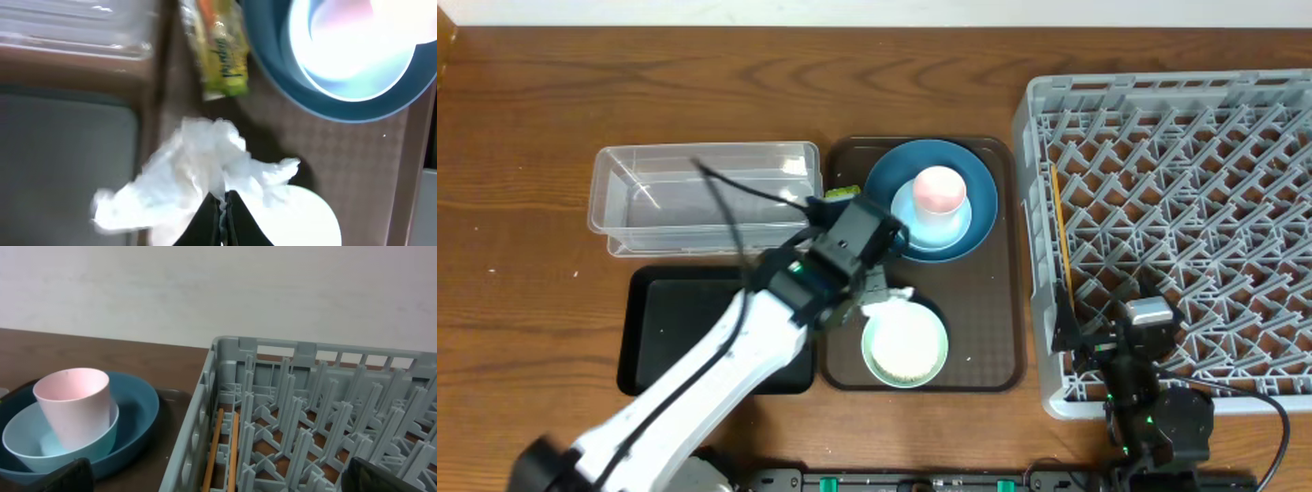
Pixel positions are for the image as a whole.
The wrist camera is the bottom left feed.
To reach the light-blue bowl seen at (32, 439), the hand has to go left.
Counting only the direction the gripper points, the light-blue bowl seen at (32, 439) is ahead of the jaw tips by 16.9cm.
